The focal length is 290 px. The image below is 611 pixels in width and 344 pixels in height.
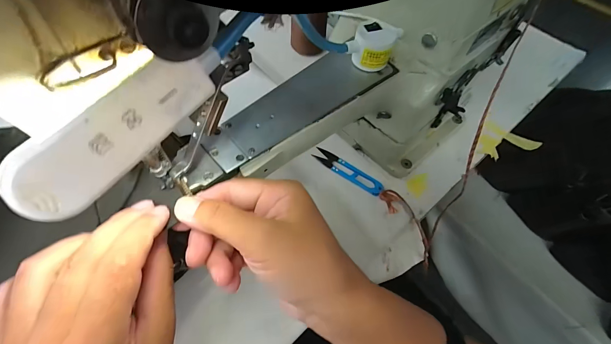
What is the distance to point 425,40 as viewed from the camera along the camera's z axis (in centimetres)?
28.0

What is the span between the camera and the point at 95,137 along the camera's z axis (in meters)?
0.096

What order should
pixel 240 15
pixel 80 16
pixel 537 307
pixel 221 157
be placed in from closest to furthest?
pixel 80 16
pixel 240 15
pixel 221 157
pixel 537 307

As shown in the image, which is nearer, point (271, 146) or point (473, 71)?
point (271, 146)

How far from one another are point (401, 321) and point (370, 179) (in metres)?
0.194

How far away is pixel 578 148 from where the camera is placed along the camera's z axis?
549 mm

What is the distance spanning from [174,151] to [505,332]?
806 mm

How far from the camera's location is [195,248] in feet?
0.636

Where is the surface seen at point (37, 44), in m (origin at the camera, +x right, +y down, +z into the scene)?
(-0.081, -0.038, 0.089)

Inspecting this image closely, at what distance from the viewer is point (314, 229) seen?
0.191 meters

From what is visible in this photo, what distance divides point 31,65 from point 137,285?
0.118 metres

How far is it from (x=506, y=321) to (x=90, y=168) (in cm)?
82.6

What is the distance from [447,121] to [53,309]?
1.544 feet

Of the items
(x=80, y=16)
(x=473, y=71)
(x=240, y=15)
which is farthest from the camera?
(x=473, y=71)

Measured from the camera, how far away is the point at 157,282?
0.624 feet

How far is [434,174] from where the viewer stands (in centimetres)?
41.6

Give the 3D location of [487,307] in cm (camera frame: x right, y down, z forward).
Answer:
(42.0, 31.1, 67.7)

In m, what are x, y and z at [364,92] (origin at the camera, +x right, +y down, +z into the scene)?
(0.055, -0.074, 0.274)

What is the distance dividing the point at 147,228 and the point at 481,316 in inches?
31.93

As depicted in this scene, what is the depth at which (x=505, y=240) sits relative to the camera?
566 millimetres

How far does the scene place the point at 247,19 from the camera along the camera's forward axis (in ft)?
0.468

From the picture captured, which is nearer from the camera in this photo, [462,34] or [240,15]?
[240,15]

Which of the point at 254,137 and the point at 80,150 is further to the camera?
the point at 254,137
